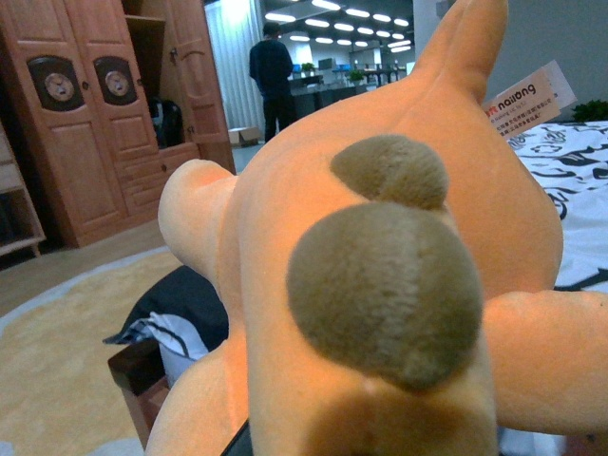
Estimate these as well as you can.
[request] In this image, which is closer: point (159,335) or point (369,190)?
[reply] I'd say point (369,190).
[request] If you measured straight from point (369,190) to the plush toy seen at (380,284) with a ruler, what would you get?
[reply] Best guess: 21 millimetres.
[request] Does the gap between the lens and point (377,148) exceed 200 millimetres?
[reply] Nope
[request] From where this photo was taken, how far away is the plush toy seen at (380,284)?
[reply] The depth is 62 millimetres.
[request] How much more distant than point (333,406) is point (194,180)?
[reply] Point (194,180) is 102 millimetres farther back.
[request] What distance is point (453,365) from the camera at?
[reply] Close to 63 millimetres.
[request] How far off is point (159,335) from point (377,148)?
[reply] It's about 409 millimetres.
